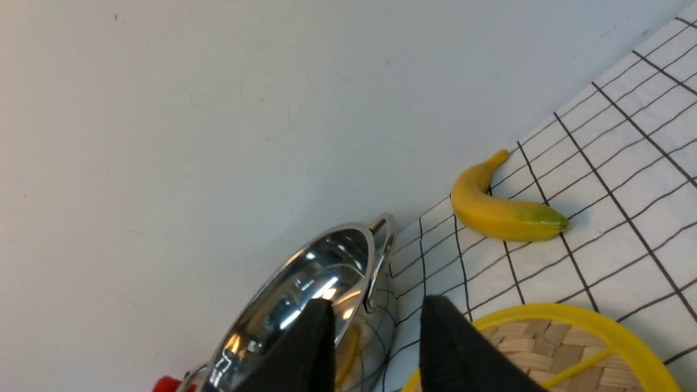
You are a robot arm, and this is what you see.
Q: What is the distance between the camera and the lid @ <572, 348>?
A: 29.6 centimeters or so.
Q: Work out how far the pot @ <305, 283> is from the camera's viewpoint.
A: It's roughly 59.3 centimeters from the lens.
Q: I need to know which is nearer the camera, the spot at <281, 360> or the spot at <206, 89>.
A: It's the spot at <281, 360>.
Q: I wonder if the spot at <466, 338> is further away from the camera than the spot at <106, 299>. Reply YES or NO.
A: NO
